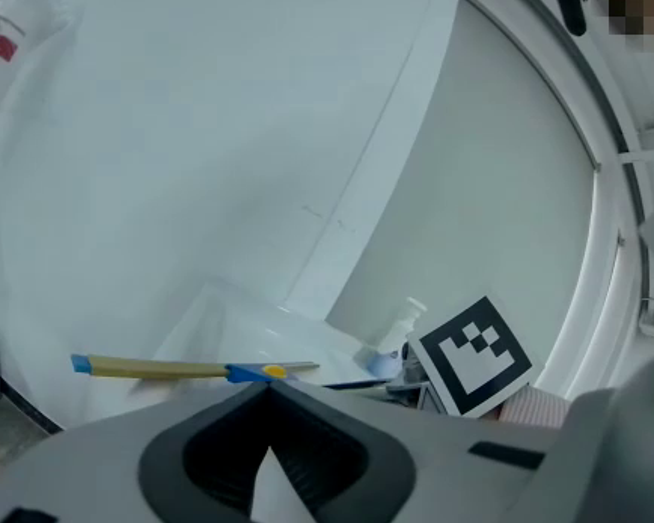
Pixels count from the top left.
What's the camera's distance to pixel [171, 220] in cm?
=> About 37.3 cm.
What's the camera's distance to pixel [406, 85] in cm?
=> About 48.9 cm.
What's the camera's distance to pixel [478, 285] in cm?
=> About 78.3 cm.
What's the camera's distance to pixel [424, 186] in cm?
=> About 68.5 cm.
